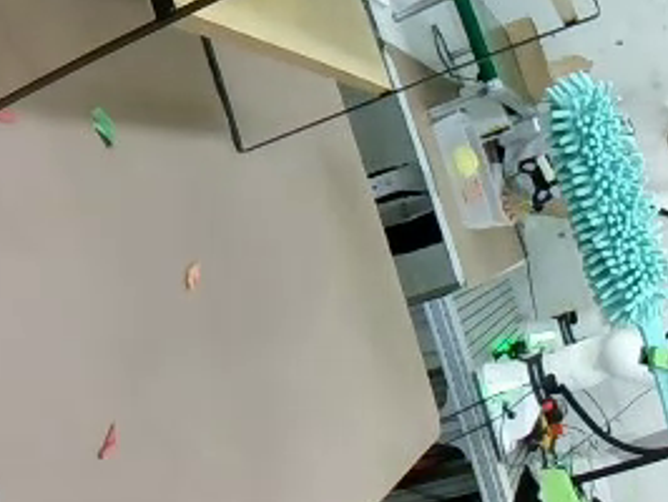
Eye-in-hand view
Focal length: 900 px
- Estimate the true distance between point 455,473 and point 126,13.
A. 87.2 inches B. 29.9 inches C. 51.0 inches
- A
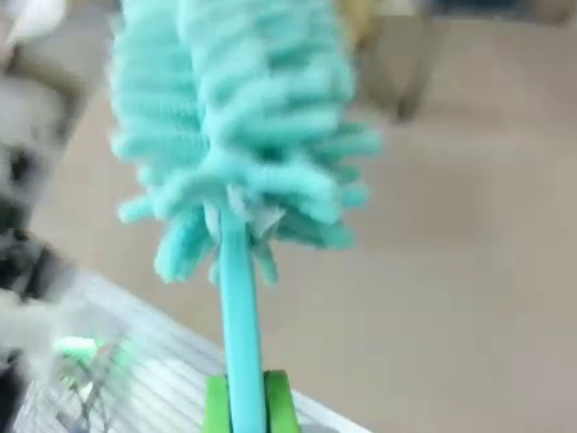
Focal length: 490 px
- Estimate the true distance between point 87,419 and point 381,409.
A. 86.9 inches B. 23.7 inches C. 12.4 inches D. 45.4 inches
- B
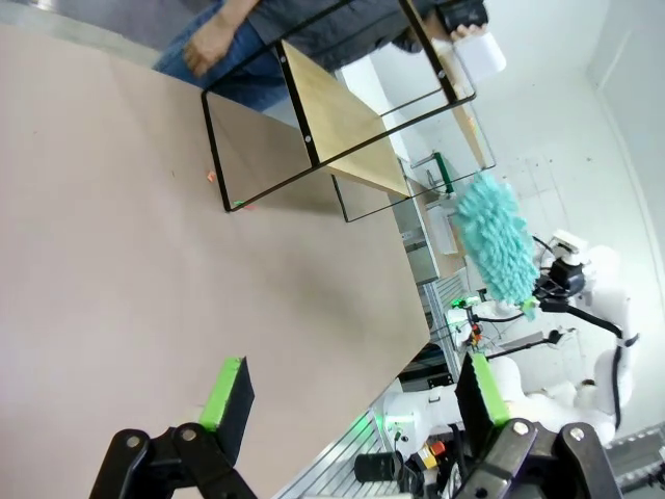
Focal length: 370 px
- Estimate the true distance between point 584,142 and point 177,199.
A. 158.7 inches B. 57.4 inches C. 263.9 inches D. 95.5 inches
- A
